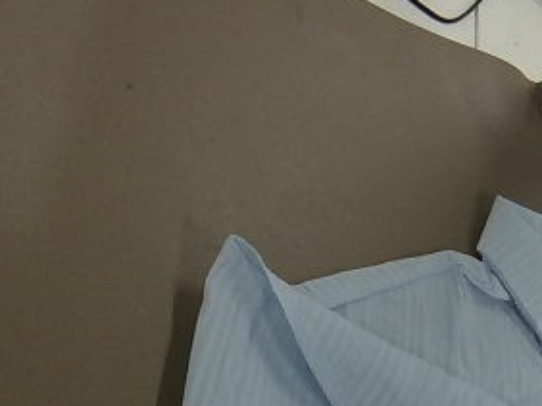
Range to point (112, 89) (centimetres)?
40.3 centimetres
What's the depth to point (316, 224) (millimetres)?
427 millimetres
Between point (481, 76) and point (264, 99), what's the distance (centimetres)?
15.5 centimetres
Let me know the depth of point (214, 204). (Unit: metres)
0.403 metres
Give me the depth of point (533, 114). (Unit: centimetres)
53.9 centimetres
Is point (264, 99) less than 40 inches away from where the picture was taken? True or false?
True
